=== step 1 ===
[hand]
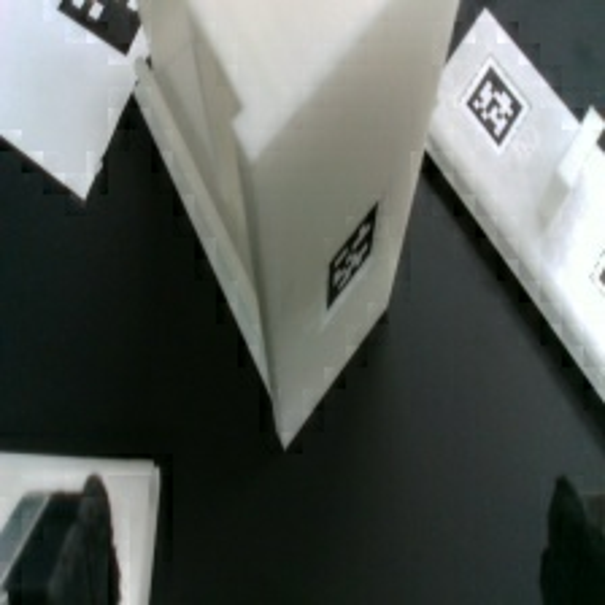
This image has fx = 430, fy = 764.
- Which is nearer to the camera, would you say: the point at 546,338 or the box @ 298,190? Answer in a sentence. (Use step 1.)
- Weighing the point at 546,338 against the box @ 298,190 for camera distance, the nearer is the box @ 298,190.
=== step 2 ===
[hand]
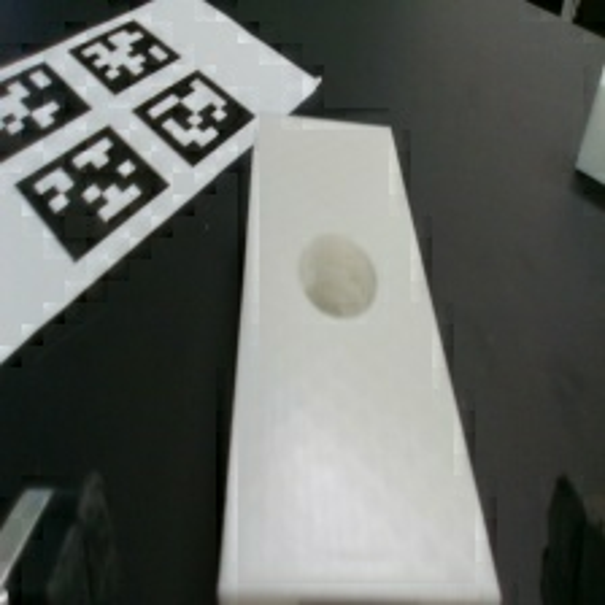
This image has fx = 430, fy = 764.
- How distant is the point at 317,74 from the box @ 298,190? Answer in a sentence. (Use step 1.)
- The direct distance between the box @ 298,190 and the point at 317,74 works out to 16 mm.
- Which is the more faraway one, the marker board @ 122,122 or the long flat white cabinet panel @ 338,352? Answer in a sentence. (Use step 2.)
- Between the marker board @ 122,122 and the long flat white cabinet panel @ 338,352, the more distant from the lens is the marker board.
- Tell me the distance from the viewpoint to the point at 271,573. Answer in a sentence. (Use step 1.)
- The depth of the point at 271,573 is 173 mm.
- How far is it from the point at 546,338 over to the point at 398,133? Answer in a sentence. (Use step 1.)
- In the real scene, the point at 546,338 and the point at 398,133 are separated by 119 mm, point to point.
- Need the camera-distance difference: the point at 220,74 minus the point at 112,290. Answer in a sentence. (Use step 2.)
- Compared with the point at 112,290, the point at 220,74 is farther from the lens by 97 mm.
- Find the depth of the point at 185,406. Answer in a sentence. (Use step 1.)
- The point at 185,406 appears at a camera distance of 190 mm.
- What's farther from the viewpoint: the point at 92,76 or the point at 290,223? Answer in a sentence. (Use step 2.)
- Between the point at 92,76 and the point at 290,223, the greater distance from the camera belongs to the point at 92,76.
